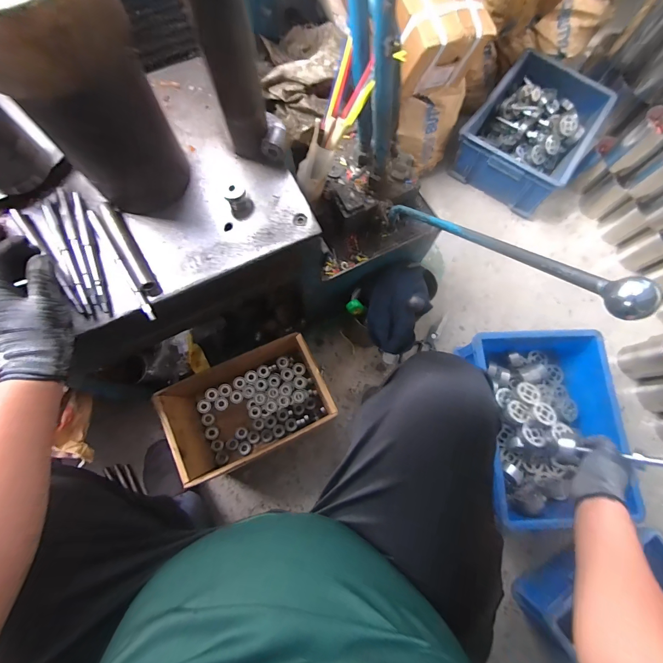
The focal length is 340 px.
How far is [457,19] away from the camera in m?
0.743

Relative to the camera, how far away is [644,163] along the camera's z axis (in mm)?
869

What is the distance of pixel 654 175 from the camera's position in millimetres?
855

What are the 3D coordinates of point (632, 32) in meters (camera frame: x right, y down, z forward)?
(0.811, -0.805, 0.917)

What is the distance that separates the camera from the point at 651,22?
876mm

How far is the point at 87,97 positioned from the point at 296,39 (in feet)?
1.955

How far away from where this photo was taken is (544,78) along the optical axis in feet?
3.290

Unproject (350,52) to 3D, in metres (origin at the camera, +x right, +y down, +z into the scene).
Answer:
(0.026, -0.383, 0.467)

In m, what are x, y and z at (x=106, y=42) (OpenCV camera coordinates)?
(-0.208, -0.266, 0.314)

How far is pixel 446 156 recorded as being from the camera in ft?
3.523

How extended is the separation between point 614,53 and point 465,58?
52.3cm

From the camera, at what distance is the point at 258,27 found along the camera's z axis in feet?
2.337

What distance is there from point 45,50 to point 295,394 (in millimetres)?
679

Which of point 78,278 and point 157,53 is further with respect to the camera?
point 157,53

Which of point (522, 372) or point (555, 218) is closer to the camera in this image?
point (522, 372)

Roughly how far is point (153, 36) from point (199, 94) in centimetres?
18.1

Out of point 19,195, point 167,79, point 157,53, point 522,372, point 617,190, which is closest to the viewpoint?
point 19,195

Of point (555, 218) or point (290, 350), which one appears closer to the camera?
point (290, 350)

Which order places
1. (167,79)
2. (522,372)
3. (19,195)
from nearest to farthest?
(19,195) → (167,79) → (522,372)

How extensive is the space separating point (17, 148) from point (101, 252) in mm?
154

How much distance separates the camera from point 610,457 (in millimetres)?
535

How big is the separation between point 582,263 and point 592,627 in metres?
0.936

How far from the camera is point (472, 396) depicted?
368 mm
